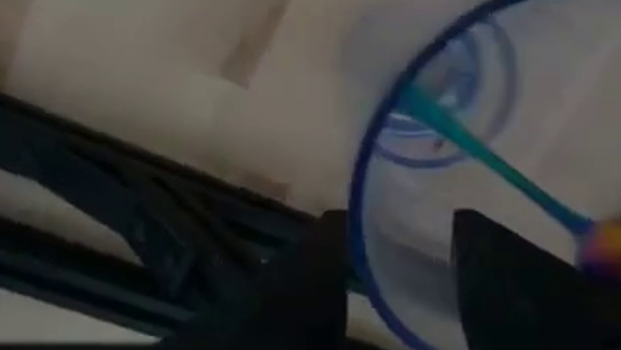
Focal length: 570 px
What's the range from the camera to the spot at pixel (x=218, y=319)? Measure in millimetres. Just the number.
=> 66
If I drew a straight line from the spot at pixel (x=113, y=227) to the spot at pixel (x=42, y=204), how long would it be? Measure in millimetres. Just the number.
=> 56
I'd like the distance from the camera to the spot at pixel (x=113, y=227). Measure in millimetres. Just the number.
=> 216
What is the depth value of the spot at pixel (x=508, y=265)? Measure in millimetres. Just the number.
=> 78
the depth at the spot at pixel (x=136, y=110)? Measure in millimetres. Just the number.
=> 242
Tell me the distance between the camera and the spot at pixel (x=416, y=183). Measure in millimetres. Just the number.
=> 262
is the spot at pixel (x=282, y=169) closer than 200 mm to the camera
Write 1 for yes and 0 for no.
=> 0
